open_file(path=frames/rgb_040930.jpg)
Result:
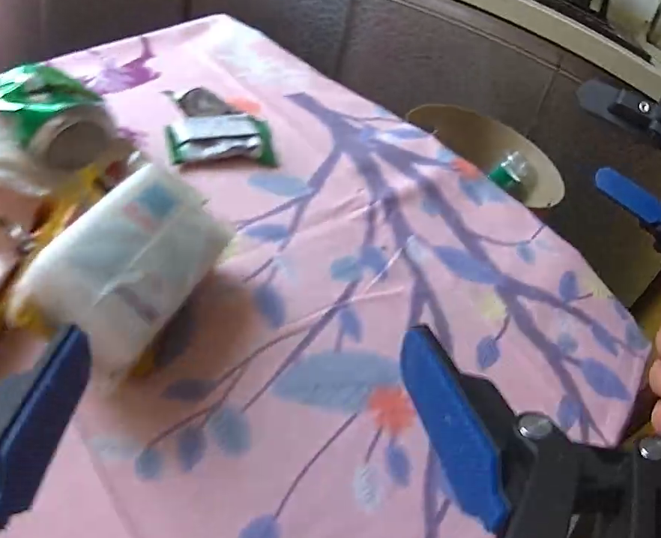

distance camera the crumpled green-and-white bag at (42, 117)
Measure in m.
Around 0.230 metres.
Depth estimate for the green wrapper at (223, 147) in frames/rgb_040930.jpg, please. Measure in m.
Around 0.324 metres.
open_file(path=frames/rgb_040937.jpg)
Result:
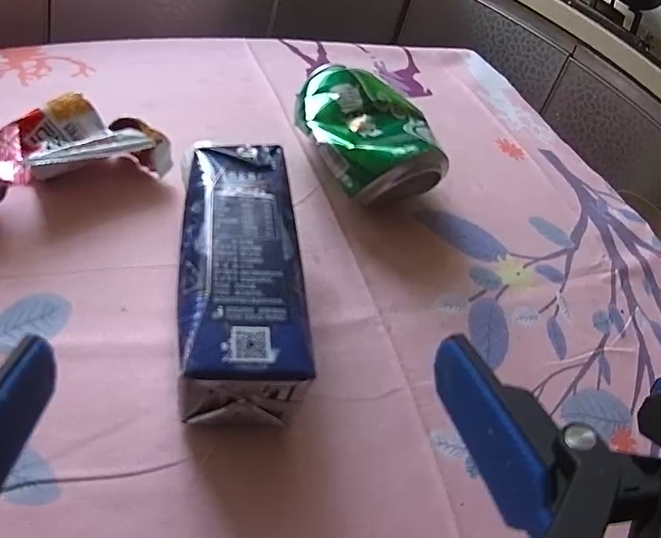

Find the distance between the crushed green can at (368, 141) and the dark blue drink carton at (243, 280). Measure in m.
Around 0.134 metres.
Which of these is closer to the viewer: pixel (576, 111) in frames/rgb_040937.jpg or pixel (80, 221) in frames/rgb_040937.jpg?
Pixel (80, 221) in frames/rgb_040937.jpg.
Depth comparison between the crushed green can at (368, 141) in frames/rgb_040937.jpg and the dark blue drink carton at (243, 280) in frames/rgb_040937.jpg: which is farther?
The crushed green can.
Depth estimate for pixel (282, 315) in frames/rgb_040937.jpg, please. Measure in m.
Around 0.154 metres.
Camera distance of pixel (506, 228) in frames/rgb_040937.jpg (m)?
Around 0.325 metres.
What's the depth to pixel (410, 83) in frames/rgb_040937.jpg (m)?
Around 0.450 metres.
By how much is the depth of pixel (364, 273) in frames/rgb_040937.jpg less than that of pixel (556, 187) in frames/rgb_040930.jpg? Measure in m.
0.270 metres.
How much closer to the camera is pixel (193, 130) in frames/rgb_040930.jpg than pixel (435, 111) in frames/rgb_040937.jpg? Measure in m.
0.097 metres.
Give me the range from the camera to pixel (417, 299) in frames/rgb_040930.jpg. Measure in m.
Around 0.289 metres.
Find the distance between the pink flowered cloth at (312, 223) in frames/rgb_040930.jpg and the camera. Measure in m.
Around 0.308 metres.
